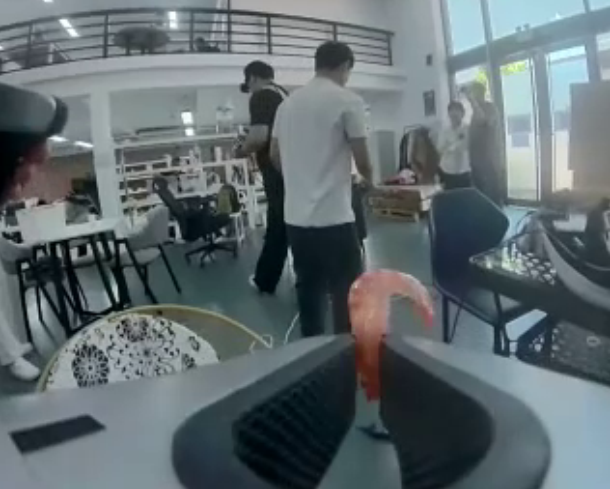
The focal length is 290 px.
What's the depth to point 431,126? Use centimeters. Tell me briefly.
Roughly 461 centimeters from the viewpoint.

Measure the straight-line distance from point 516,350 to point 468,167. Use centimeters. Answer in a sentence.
That's roughly 255 centimeters.

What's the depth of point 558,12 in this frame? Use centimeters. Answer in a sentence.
It's 211 centimeters away.

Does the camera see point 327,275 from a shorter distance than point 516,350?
No

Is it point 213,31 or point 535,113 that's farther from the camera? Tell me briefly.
Point 213,31, by depth.

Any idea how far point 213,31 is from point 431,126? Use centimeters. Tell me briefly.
Around 417 centimeters.

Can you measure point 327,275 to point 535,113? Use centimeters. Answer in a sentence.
They're about 407 centimeters apart.

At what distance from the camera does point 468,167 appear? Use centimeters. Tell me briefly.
Roughly 278 centimeters from the viewpoint.

